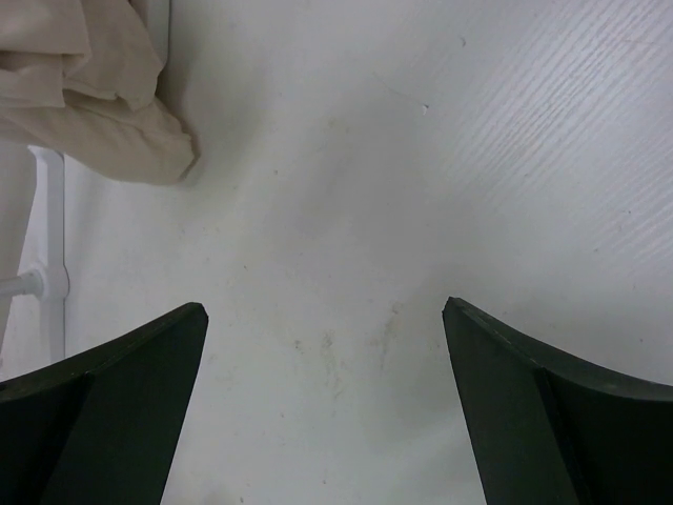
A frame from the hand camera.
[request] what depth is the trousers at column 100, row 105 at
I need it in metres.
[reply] 0.303 metres or so.
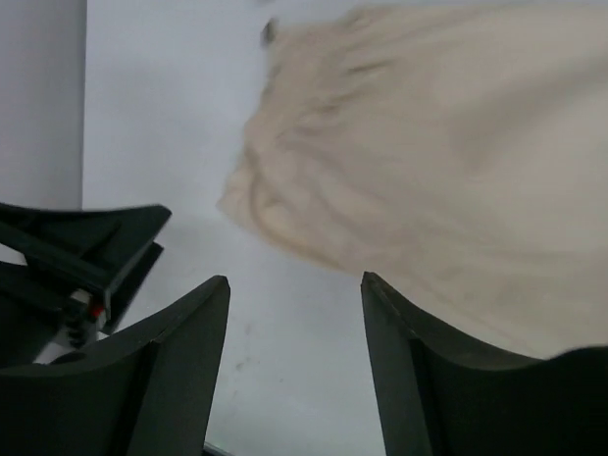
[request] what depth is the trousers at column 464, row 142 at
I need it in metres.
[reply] 0.314 metres or so.
